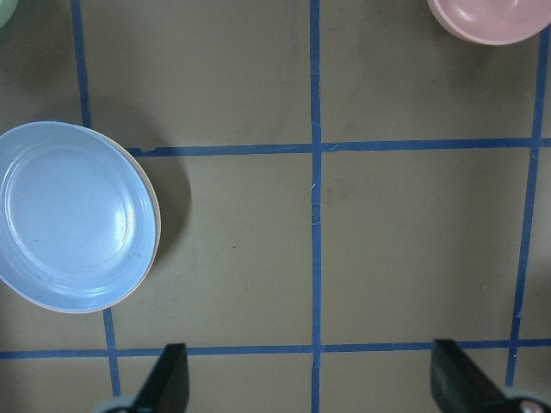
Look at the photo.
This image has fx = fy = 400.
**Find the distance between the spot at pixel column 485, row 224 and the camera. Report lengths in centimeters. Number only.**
44.9

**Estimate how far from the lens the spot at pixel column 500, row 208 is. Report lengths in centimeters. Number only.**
44.6

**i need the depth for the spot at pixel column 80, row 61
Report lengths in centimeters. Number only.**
41.8

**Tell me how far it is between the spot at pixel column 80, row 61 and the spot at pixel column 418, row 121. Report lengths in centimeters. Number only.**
36.3

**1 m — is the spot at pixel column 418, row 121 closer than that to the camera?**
Yes.

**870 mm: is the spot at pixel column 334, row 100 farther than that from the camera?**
No.

